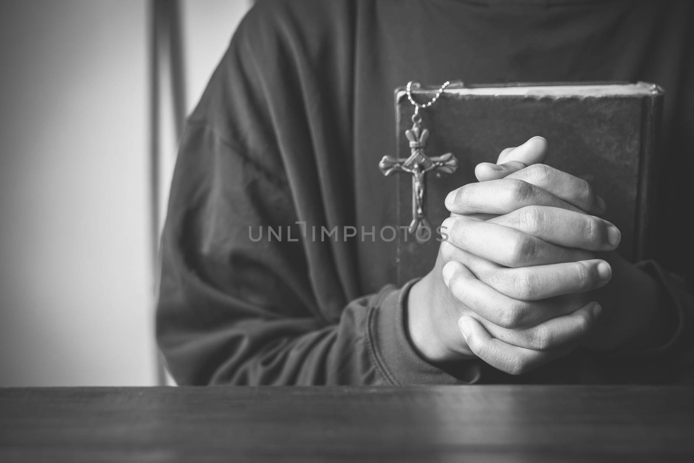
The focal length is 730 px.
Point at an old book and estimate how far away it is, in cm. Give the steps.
Position in the image: (571, 134)
Opposite edges: (401, 157), (656, 138)
Apparent size = √((656 − 401)² + (157 − 138)²) = 256 px
True size ≈ 13.5 cm
Distance from the camera = focal length × true size / apparent size = 730 × 13.5 / 256 = 38.5 cm
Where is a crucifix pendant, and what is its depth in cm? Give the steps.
Position in the image: (418, 171)
Opposite edges: (418, 108), (418, 236)
Apparent size = 236 − 108 = 128 px
True size ≈ 6.7 cm
Distance from the camera = focal length × true size / apparent size = 730 × 6.7 / 128 = 38.2 cm
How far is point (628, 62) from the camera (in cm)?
45.0
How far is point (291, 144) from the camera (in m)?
0.472
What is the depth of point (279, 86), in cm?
47.7
